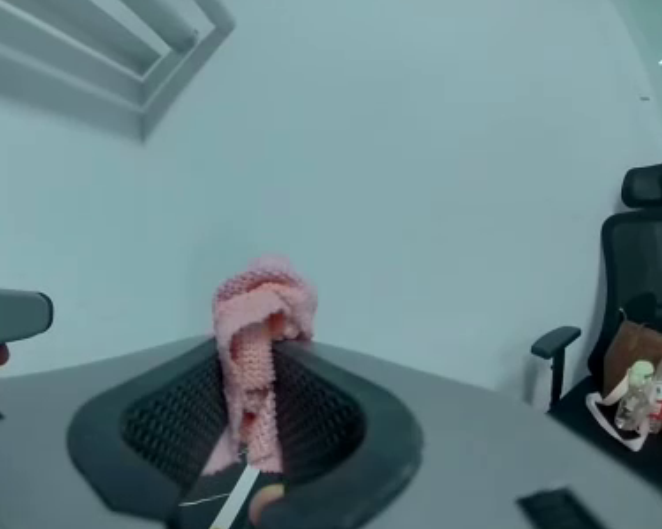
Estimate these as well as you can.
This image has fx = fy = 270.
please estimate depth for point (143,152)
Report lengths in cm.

92.2

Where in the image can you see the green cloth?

Not in the image

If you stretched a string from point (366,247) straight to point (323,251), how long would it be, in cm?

14.5

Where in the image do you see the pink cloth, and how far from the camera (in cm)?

(258,337), 9.9 centimeters

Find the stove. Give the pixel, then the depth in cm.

No stove in view

